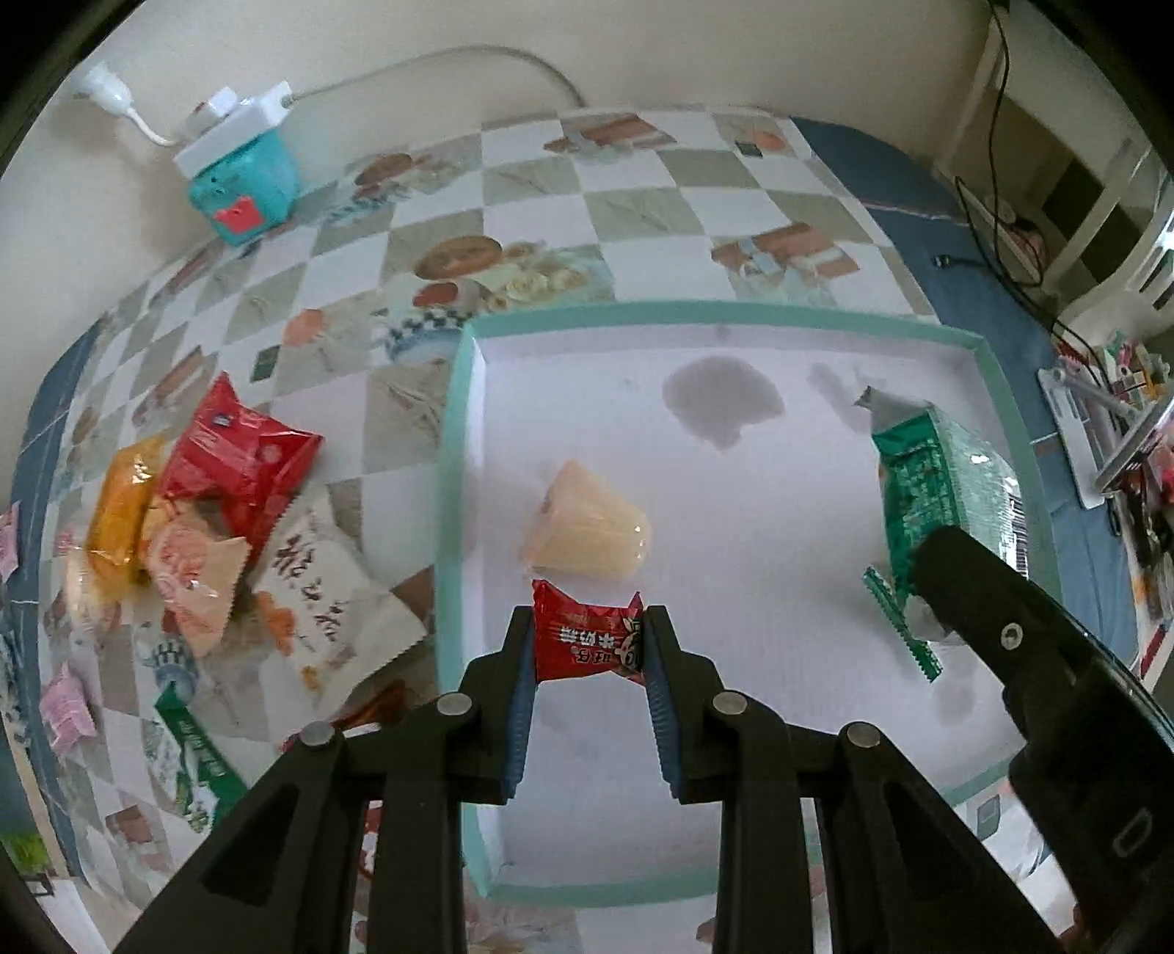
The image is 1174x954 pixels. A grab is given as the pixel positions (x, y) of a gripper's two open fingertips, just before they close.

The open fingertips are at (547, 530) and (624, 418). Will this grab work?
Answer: No

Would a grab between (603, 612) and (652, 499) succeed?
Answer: Yes

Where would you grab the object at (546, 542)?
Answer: [[502, 558], [676, 532]]

